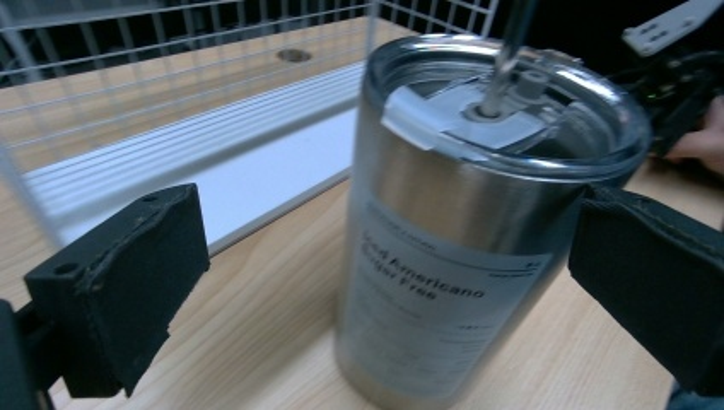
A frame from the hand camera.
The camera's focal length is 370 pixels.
How far apart are the tumbler at pixel (461,248) and the spot at pixel (700,164) in real space, point to point?
Answer:
44.1 cm
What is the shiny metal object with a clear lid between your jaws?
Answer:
A stainless steel tumbler
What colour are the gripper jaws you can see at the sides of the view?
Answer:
The gripper jaws are black.
How far from the spot at pixel (366,125) is the spot at pixel (591,139)?
Answer:
7.7 cm
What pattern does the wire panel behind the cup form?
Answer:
A grid of thin wires
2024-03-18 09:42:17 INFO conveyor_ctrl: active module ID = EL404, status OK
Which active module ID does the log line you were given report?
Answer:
The active module ID is EL404.
how far away is the spot at pixel (315,175) from the spot at pixel (414,274)
Answer:
19.1 cm
please estimate depth for the spot at pixel (700,164)
Answer:
39.7 cm
